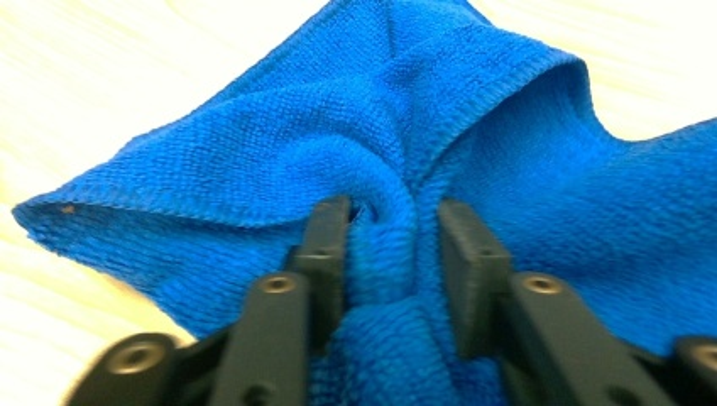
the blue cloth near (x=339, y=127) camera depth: 11 cm
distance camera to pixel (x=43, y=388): 11 cm
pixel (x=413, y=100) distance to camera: 11 cm
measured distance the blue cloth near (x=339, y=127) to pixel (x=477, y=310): 7 cm
